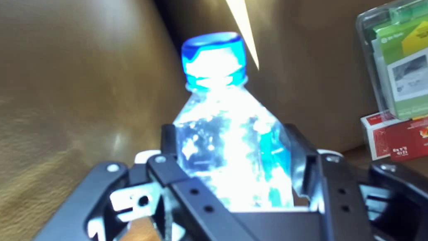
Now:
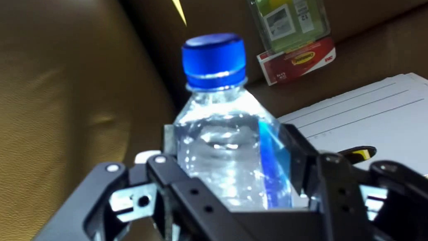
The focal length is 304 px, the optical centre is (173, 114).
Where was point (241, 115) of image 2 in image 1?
moved
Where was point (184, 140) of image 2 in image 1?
moved
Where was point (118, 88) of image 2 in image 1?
hidden
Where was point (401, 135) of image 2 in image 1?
out of view
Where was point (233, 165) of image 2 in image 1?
moved
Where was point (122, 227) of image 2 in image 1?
on the gripper
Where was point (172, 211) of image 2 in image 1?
on the gripper
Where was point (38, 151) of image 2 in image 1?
out of view
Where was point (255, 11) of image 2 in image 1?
[369, 54]
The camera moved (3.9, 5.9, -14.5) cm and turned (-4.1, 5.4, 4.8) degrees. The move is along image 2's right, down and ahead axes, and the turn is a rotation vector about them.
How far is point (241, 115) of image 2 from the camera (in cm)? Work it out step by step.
Same point in image 1: it moved, so can't triangulate
Depth by eye ≈ 16.8 cm
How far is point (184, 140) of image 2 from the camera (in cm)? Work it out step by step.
Same point in image 1: it moved, so can't triangulate
Depth by eye ≈ 17.0 cm
